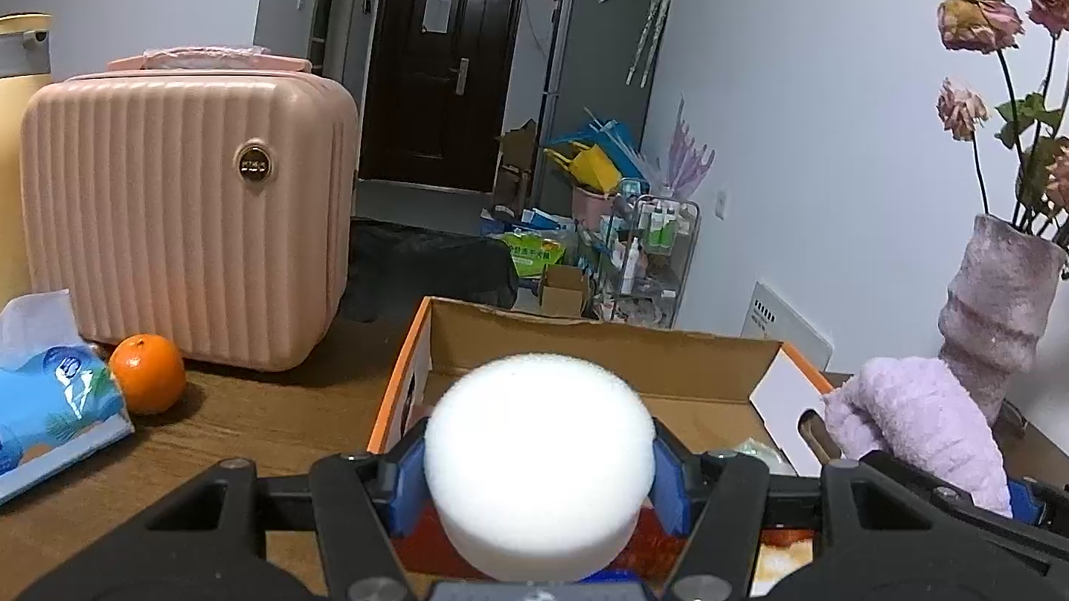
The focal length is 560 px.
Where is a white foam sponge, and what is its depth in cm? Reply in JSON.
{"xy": [539, 467], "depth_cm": 11.5}
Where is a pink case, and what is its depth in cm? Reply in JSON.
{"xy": [188, 214], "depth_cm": 34.7}
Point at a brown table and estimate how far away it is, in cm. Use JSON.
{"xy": [262, 415], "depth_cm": 36.9}
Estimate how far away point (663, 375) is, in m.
0.487
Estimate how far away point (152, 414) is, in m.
0.333
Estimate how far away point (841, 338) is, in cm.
108.6
